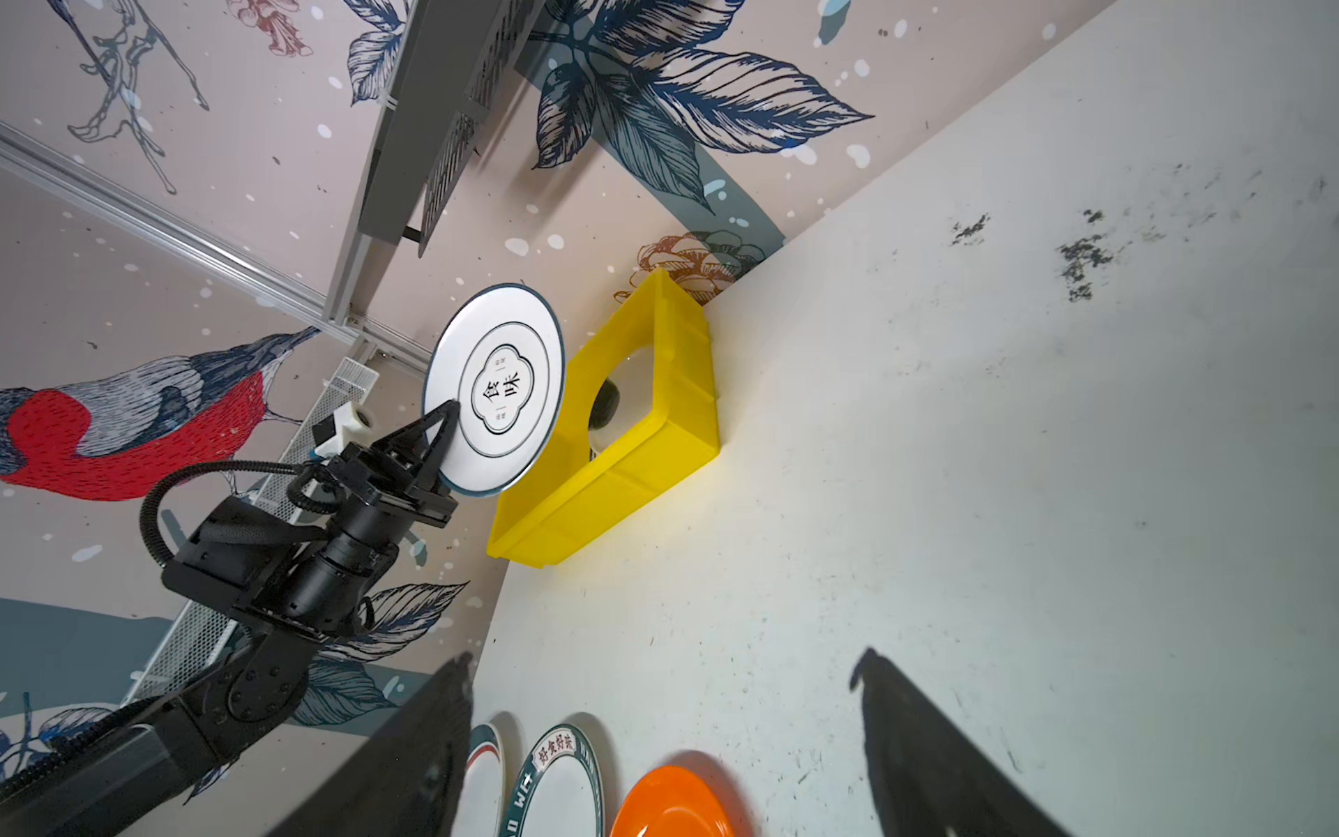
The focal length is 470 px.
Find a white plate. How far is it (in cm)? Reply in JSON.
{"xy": [499, 364], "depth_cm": 43.6}
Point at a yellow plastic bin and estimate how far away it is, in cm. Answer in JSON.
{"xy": [574, 495], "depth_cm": 53.7}
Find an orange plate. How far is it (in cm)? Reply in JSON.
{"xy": [671, 806], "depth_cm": 34.3}
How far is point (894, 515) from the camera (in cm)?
32.3
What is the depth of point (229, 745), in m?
0.332
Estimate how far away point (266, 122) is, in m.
0.573
